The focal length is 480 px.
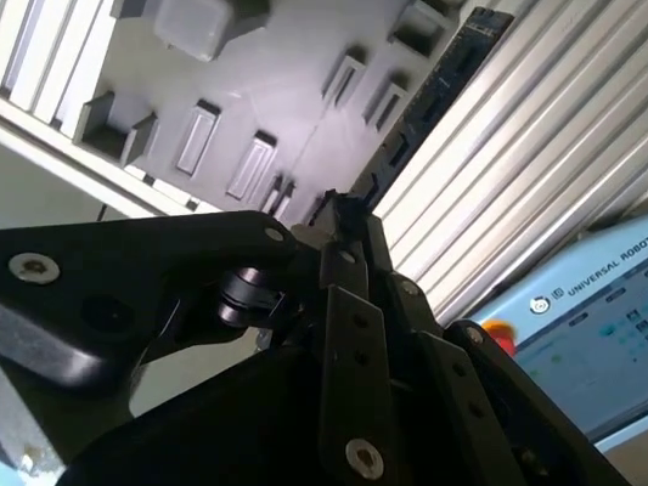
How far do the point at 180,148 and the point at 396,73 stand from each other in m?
0.171

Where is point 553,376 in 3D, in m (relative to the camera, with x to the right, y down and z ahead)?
(0.216, 0.125, 0.442)

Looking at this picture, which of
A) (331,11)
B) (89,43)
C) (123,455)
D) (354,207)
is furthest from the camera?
(89,43)

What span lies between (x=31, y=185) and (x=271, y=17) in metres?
1.193

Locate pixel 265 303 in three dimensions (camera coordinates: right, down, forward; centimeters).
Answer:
(-1.3, 1.4, 10.9)

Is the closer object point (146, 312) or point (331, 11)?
point (146, 312)

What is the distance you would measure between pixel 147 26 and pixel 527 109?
28.0cm

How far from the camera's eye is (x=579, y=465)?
83mm

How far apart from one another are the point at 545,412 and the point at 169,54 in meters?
0.338

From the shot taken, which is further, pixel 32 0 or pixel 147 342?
pixel 32 0

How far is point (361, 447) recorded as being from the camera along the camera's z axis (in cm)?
6.5

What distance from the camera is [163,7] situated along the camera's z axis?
205 mm

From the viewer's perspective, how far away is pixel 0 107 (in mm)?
375

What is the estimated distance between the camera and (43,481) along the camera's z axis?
0.063 metres

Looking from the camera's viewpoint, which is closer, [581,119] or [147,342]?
[147,342]

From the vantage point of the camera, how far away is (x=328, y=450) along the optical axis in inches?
2.42

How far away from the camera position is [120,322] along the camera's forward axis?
0.233ft

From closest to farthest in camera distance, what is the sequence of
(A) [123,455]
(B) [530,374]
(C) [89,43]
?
(A) [123,455], (C) [89,43], (B) [530,374]

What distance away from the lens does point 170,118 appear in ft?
1.196

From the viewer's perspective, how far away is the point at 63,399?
0.219 ft

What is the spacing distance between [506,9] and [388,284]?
28.8 cm

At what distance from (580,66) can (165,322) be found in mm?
359

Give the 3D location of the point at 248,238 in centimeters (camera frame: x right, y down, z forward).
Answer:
(-1.6, -0.1, 10.5)
